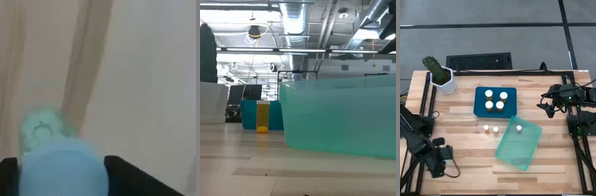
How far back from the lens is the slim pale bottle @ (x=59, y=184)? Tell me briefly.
About 10.9 cm from the camera.

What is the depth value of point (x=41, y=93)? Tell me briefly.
17.4 cm from the camera.

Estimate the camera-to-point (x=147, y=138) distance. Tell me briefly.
Close to 19.7 cm.

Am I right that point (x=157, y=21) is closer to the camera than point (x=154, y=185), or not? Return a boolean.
False

